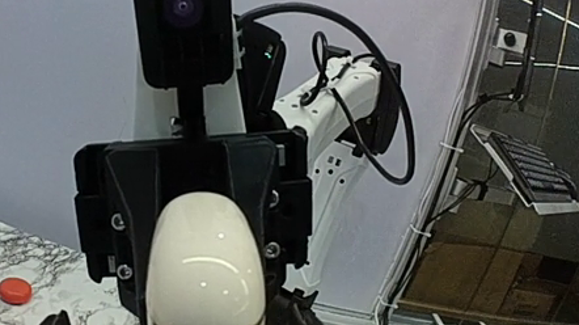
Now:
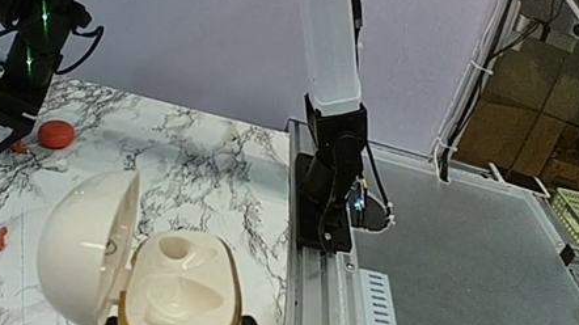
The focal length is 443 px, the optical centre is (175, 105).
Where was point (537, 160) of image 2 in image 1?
[497, 292]
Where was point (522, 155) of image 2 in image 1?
[481, 289]
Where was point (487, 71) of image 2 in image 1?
[425, 234]
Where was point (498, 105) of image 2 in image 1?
[454, 244]
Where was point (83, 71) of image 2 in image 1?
[43, 228]
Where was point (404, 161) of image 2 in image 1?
[345, 321]
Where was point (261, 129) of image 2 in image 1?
hidden
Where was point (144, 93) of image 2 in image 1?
hidden
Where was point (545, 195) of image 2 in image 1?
out of view
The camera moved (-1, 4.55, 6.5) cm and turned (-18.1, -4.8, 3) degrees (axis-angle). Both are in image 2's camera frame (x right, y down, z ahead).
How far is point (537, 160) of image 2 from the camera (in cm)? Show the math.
In image 1: (497, 292)
Lens distortion: too large to triangulate
Depth ~ 226.1 cm
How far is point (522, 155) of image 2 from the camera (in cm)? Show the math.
In image 1: (481, 289)
Lens distortion: too large to triangulate
Depth ~ 227.5 cm
